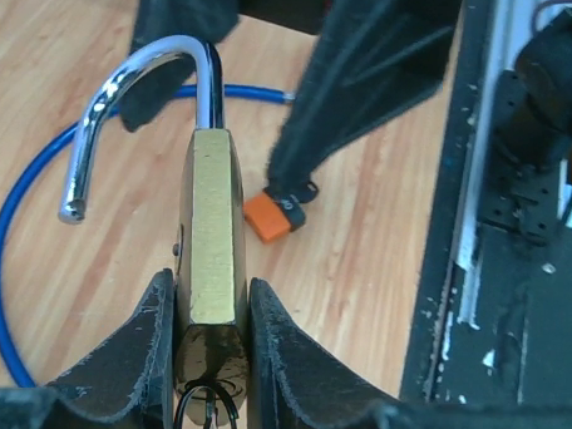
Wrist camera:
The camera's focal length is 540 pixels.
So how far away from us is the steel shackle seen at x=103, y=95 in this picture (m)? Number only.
0.174
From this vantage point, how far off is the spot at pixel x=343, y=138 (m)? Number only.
0.184
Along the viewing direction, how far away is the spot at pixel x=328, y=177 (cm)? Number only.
53.0
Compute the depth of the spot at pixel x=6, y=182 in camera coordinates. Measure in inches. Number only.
18.9
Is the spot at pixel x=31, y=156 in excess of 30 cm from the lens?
Yep.
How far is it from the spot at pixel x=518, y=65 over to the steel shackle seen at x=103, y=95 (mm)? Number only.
418
